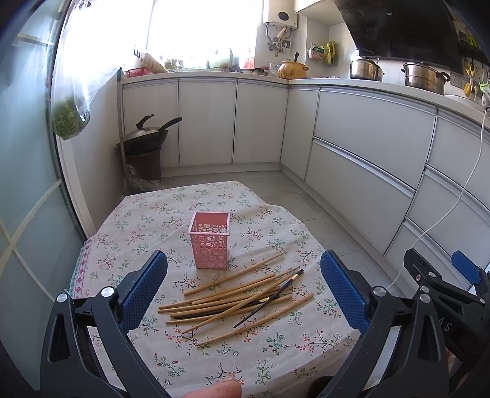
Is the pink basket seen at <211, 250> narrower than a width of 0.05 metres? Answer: no
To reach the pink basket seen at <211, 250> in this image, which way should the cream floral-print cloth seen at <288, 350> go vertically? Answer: up
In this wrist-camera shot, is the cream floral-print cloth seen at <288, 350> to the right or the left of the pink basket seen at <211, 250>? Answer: right
